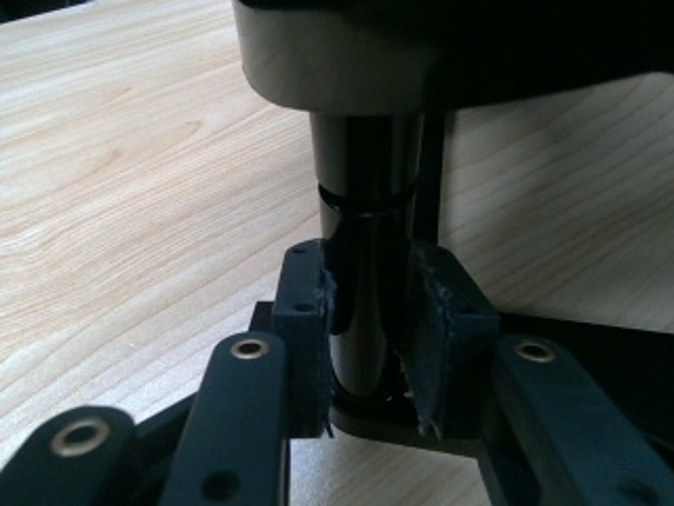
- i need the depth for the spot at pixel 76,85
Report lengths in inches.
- Around 10.5 inches
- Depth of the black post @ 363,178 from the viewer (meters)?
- Around 0.075 meters
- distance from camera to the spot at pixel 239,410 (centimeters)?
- Around 5.8 centimeters
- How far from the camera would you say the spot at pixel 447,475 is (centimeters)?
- Around 10.7 centimeters
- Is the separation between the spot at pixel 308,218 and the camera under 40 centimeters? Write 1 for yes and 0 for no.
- 1
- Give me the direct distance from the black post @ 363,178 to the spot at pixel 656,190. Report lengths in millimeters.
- Around 163 millimeters
